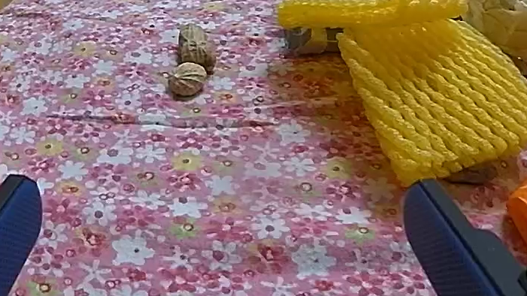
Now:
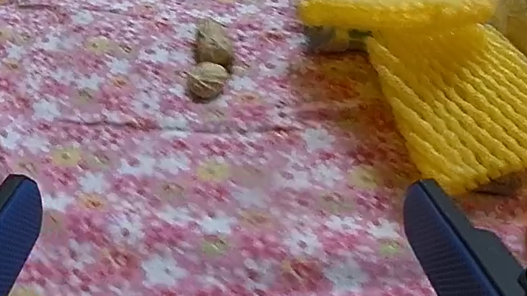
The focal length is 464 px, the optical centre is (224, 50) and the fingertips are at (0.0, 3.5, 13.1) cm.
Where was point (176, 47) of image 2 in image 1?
[160, 51]
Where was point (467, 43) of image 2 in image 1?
[438, 38]
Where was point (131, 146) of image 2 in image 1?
[110, 139]
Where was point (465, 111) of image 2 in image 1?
[434, 100]
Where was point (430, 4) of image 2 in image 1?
out of view
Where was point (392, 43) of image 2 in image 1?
[362, 38]
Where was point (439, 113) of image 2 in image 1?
[407, 102]
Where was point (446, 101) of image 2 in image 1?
[416, 90]
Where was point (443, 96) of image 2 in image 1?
[413, 86]
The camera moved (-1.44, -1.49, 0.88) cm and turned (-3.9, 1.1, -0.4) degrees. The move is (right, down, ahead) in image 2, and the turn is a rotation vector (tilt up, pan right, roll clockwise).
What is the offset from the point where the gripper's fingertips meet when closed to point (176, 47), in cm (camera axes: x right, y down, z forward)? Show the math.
Same point in image 1: (160, 51)
Lens distortion: small
Without the rotation = (160, 51) rotated by (3.9, -1.1, 0.4) degrees = (151, 19)
Parallax in y = 19 − 47 = -28 px
Pixels from centre = 19 − 50 = -31 px
Depth = (focal length × move down − pixels from centre × move ahead) ÷ parallax = (464 × (-1.49) − (-31) × 0.88) ÷ (-28) = (-691.36 − (-27.28)) ÷ (-28) = -664.08 ÷ (-28) = 23.7 cm
Right of the camera = (x − centre x) × depth ÷ focal length = (176 − 224) × 23.7 ÷ 464 = -2.5 cm
Down from the camera = (y − centre y) × depth ÷ focal length = (47 − 50) × 23.7 ÷ 464 = -0.2 cm
From the fingertips = (right, down, depth) − fingertips = (-2.5, -0.2, 23.7) − (0.0, 3.5, 13.1) = (-2.5, -3.7, 10.6) cm
Between the fingers? no
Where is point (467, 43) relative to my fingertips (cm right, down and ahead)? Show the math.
Same point in image 1: (438, 38)
Lens distortion: too large to triangulate
Depth by eye ≈ 18.7 cm
Right of the camera ≈ 10.8 cm
Down from the camera ≈ -0.3 cm
From the fingertips = (right, down, depth) − fingertips = (10.8, -0.3, 18.7) − (0.0, 3.5, 13.1) = (10.8, -3.8, 5.6) cm
Between the fingers? no
